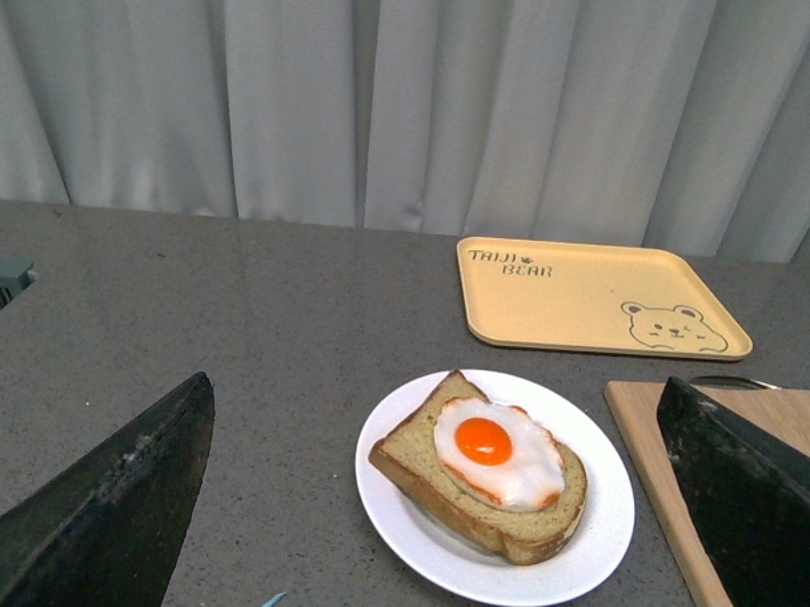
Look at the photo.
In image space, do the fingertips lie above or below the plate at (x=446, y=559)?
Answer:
above
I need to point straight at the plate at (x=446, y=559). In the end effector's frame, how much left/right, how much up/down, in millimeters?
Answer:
right by 30 mm, down by 242 mm
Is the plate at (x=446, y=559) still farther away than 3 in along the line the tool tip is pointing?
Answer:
yes
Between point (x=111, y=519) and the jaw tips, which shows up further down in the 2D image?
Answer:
point (x=111, y=519)
